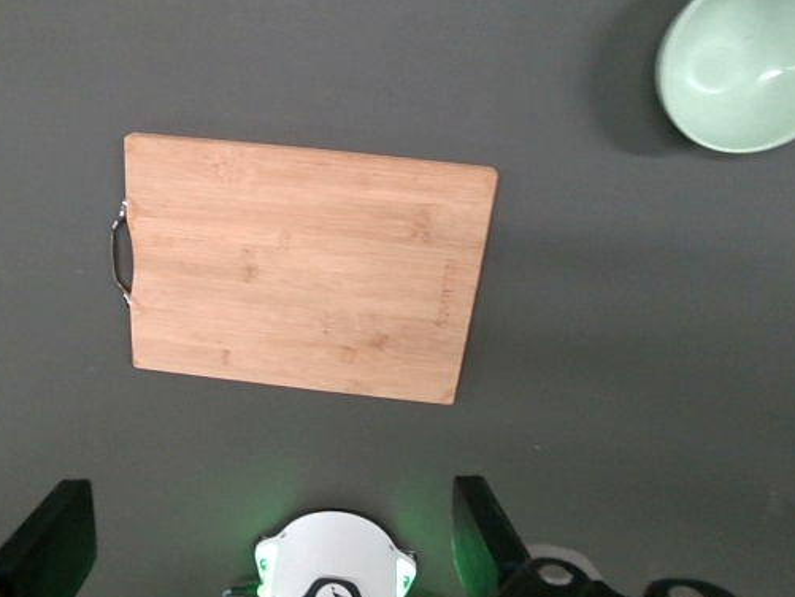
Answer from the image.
What's the forward offset of the cutting board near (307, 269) from the fingertips along the tool axis? Reply in plain English. Counting only the direction the gripper points, the cutting board is ahead of the jaw tips by 41.8 centimetres.
Compute the lateral displacement of the cutting board from the center of the fingertips. Reply in plain English. To line the gripper up with the cutting board, it needs to move 0.3 centimetres right.
Looking through the gripper camera, what's the vertical distance between the gripper's aim line and the cutting board? Reply in plain English. In the wrist camera image, the vertical offset of the cutting board from the gripper's pointing line is 4.0 centimetres up.
